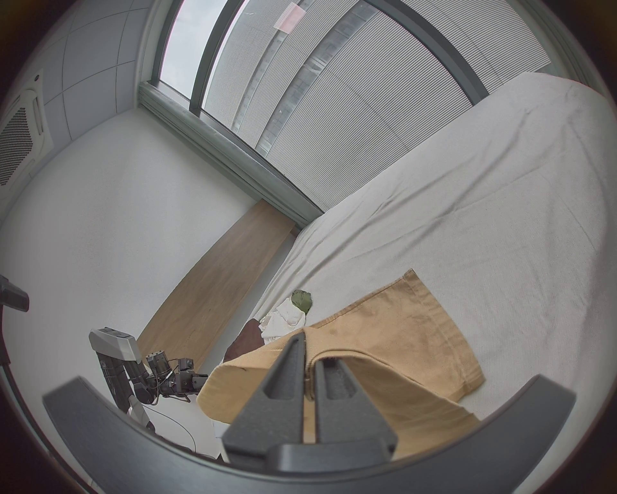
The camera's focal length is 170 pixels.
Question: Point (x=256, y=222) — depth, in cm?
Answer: 131.1 centimeters

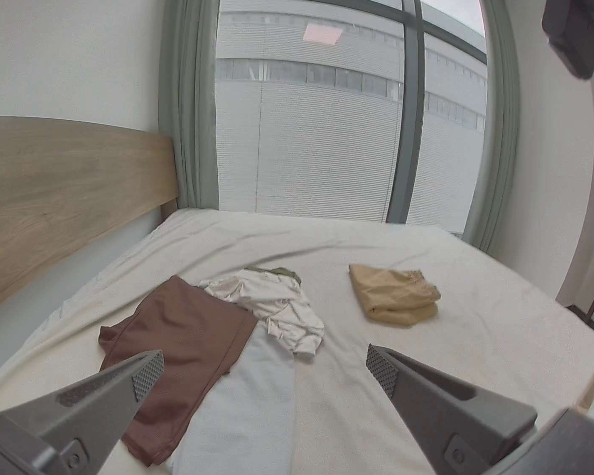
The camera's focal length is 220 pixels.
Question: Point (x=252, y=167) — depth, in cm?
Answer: 140.9 centimeters

